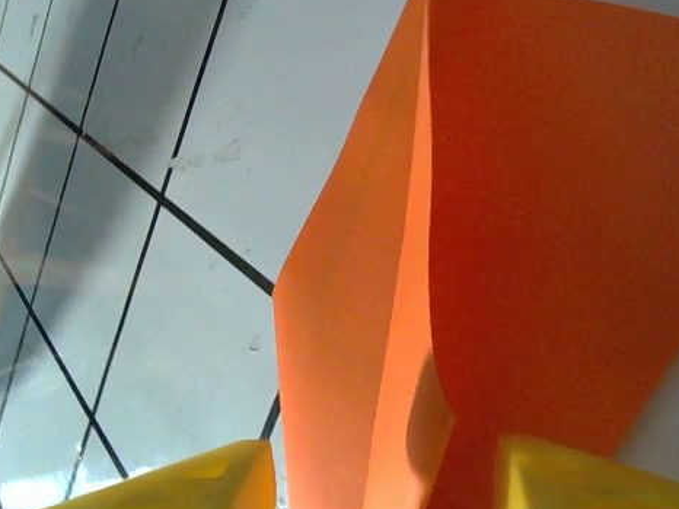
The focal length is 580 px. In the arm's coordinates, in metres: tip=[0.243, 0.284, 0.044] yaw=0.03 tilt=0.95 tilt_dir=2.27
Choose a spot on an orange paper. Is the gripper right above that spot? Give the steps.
Orange paper: pixel (561, 168)
Spot straight below the gripper: (472, 453)
Offset right in the picture ≈ 0.024 m
Offset up in the picture ≈ 0.053 m
Picture right, in the arm's axes = (cos(yaw), sin(yaw)) = (cos(0.03), sin(0.03)) = (1.000, 0.030)
Picture up, in the arm's axes = (-sin(yaw), cos(yaw)) = (-0.030, 1.000)
Move = offset right × picture right + offset up × picture up = 0.024 × (1.000, 0.030) + 0.053 × (-0.030, 1.000) = (0.022, 0.054) m
Target = tip + move = (0.243, 0.284) + (0.022, 0.054) = (0.265, 0.338) m
Distance to move = √(0.022² + 0.054²) = 0.058 m
Lined up (within 0.02 m)? 0.058 ≥ 0.02, so no
